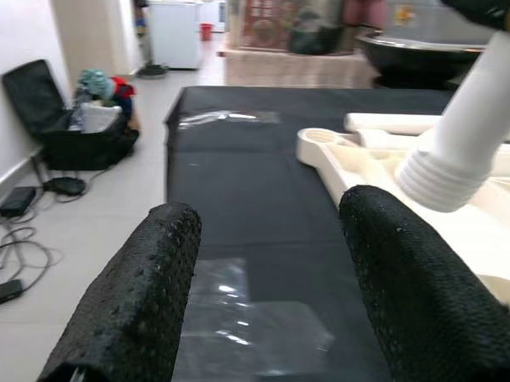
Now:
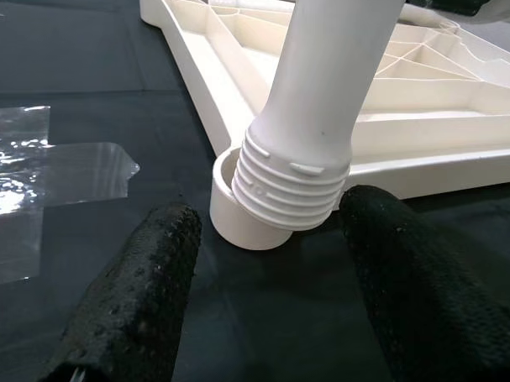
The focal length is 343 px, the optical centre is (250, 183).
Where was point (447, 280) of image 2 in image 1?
on the gripper
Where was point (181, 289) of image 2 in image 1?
on the gripper
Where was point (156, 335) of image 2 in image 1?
on the gripper
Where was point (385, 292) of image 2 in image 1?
on the gripper
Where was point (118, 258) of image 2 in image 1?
on the gripper
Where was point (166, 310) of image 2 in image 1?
on the gripper
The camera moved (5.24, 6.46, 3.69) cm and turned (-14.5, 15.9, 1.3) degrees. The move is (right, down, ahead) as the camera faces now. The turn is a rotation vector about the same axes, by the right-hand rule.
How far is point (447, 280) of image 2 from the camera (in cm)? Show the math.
Match in image 1: it moves with the camera, so can't triangulate
Depth by eye ≈ 6.0 cm
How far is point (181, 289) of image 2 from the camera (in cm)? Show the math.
Match in image 1: it moves with the camera, so can't triangulate
Depth by eye ≈ 7.5 cm
